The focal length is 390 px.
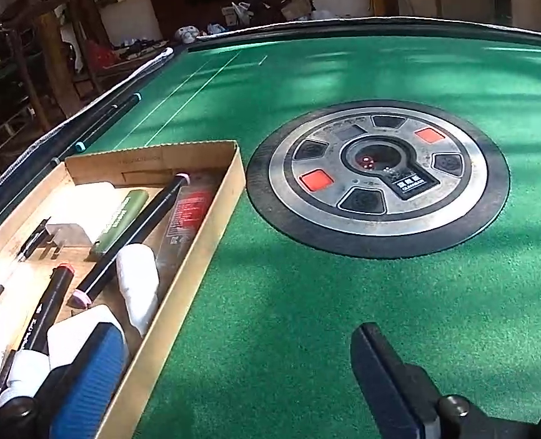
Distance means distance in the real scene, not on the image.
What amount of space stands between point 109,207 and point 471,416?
12.29 inches

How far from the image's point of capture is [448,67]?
0.462 metres

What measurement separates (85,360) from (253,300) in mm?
151

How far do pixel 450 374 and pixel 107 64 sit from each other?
2991 mm

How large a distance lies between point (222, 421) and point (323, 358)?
64mm

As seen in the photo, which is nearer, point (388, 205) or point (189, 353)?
point (189, 353)

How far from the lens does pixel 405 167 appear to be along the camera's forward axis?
31.1 centimetres

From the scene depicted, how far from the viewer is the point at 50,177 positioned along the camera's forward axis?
1.143ft

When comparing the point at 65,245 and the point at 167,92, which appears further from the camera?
the point at 167,92

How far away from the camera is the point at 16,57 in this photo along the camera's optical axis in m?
1.075

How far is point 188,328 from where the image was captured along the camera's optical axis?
0.226 meters

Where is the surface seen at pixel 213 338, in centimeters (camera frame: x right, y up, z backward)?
(-3.3, -7.1, -21.8)

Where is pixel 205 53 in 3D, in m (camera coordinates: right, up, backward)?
(-0.123, 0.327, -0.698)

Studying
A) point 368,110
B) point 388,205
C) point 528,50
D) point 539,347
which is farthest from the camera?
point 528,50

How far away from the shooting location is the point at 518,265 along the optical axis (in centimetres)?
21.3

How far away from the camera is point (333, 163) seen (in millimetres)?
328

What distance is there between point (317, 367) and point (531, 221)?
19.0 cm

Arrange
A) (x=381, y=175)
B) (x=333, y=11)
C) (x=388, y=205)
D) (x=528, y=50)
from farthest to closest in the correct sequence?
(x=333, y=11) > (x=528, y=50) > (x=381, y=175) > (x=388, y=205)

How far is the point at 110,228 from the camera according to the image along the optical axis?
0.954 ft

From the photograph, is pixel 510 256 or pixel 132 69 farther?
pixel 132 69

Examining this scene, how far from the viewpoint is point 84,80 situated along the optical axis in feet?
5.158

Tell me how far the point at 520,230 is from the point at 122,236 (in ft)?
0.973

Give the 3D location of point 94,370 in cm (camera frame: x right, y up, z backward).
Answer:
(-4.7, -4.1, -9.0)
